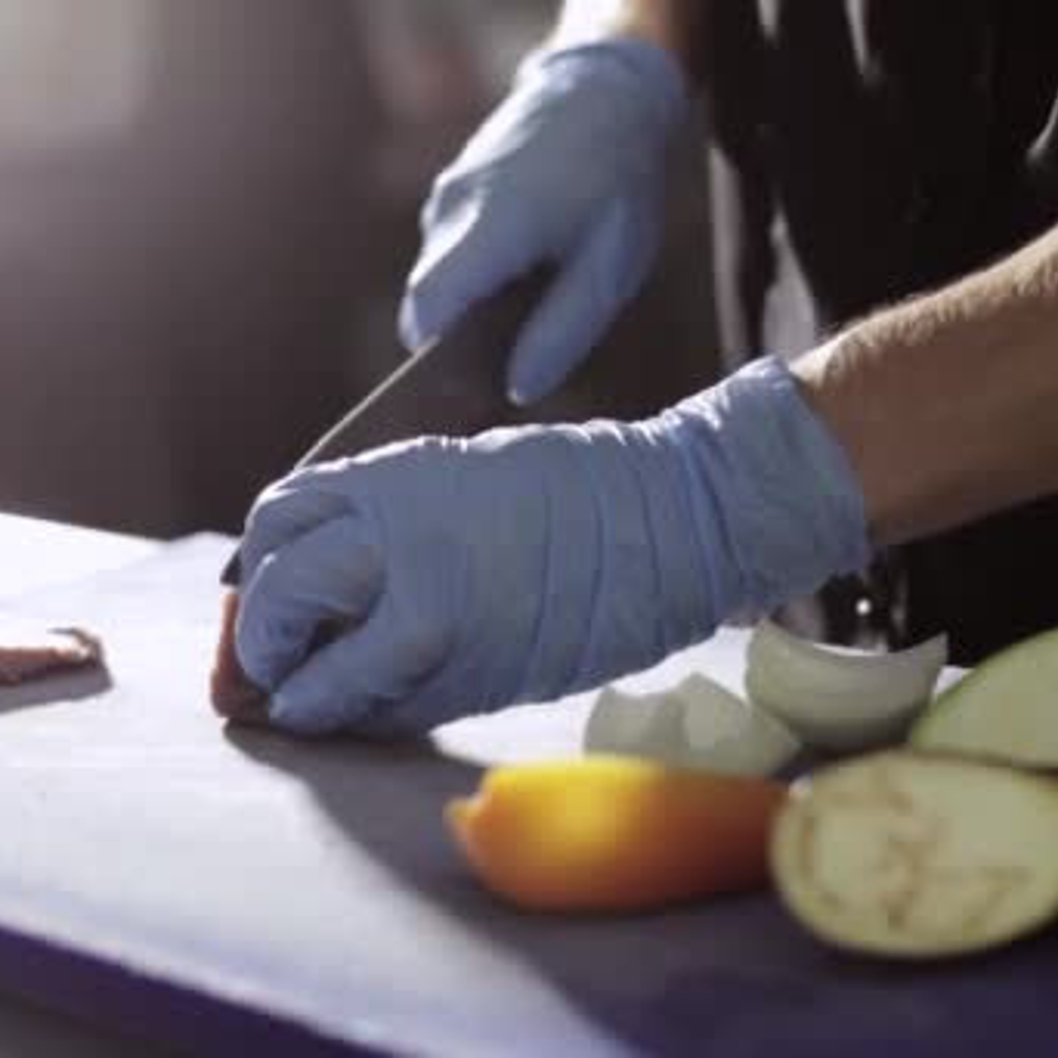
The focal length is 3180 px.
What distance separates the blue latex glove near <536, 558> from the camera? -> Around 0.900 m.
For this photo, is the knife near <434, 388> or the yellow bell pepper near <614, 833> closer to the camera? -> The yellow bell pepper.
